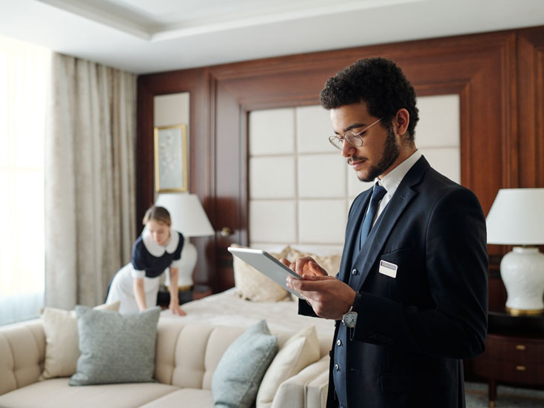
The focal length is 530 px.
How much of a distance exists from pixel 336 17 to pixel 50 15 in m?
1.99

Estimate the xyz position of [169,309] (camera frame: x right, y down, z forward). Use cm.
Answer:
(-76, 78, 398)

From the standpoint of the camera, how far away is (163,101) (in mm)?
5311

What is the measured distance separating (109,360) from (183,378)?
393 millimetres

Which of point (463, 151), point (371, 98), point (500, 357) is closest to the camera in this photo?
point (371, 98)

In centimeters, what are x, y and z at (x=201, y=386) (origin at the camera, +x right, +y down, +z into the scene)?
(-37, 95, 279)

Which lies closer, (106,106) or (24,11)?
(24,11)

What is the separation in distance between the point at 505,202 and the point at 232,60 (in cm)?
271

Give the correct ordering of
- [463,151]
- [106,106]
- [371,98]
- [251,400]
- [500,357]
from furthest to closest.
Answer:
[106,106] → [463,151] → [500,357] → [251,400] → [371,98]

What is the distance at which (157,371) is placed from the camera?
293cm

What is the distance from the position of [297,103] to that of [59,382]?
294 cm

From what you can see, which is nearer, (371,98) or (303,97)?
(371,98)

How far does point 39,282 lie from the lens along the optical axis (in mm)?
4459

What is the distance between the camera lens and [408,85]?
4.24ft

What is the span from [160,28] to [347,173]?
1959mm

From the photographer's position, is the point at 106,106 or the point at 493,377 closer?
the point at 493,377

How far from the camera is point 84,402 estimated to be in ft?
8.38

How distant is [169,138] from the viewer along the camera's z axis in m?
5.27

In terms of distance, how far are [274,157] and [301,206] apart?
1.69 ft

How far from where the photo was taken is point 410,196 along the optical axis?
1194 millimetres

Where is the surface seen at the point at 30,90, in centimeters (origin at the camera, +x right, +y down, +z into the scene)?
(-198, -93, 439)

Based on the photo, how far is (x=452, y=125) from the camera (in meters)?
4.19

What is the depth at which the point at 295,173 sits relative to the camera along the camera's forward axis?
4744 mm
